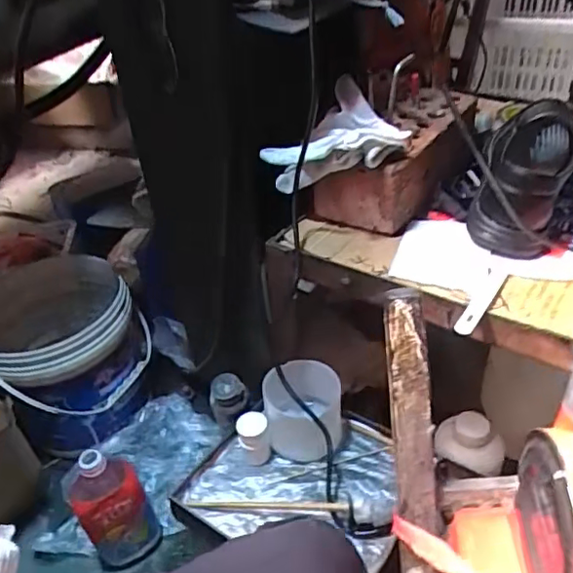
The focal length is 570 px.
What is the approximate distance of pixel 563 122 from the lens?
727 mm

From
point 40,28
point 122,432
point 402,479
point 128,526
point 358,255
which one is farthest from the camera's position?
point 122,432

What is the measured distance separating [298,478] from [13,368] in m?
0.501

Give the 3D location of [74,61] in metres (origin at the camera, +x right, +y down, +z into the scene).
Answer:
(-0.851, -0.902, 2.301)

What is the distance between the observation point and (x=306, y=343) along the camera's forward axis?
1.042 m

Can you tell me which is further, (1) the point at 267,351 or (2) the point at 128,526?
(1) the point at 267,351

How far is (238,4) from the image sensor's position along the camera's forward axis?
57.6 cm

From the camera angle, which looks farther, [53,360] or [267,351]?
[267,351]

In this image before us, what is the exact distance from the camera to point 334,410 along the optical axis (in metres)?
0.713

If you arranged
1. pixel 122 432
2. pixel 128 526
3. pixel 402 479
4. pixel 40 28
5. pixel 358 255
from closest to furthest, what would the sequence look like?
1. pixel 402 479
2. pixel 358 255
3. pixel 128 526
4. pixel 40 28
5. pixel 122 432

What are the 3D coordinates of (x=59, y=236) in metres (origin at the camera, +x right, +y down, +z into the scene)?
(-0.612, -0.135, 1.547)

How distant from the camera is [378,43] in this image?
66.3 centimetres

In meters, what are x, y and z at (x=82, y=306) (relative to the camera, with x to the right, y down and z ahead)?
(-0.394, 0.039, 1.105)

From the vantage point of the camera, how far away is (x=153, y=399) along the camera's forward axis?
1.013 meters

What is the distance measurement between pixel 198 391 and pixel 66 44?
2.094 ft

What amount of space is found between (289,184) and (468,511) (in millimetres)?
384

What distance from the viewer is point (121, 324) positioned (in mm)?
952

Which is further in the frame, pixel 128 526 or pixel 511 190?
pixel 128 526

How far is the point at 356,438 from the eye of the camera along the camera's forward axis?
2.304ft

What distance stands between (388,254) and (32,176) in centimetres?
196.3

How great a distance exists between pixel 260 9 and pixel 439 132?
244mm

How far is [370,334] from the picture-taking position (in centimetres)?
103.5

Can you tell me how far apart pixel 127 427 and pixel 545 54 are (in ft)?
4.716
